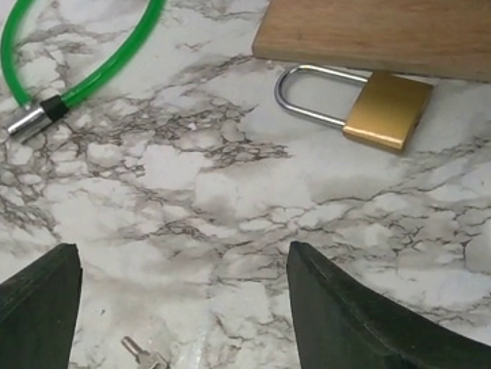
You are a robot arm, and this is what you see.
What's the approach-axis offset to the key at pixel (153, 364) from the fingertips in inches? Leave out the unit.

2.5

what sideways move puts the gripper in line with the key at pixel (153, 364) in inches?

left by 1.1

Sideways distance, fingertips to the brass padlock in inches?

right by 5.6

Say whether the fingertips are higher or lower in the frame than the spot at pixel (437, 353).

higher

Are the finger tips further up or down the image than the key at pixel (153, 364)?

up

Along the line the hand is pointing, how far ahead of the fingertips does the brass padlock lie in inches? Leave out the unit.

8.3

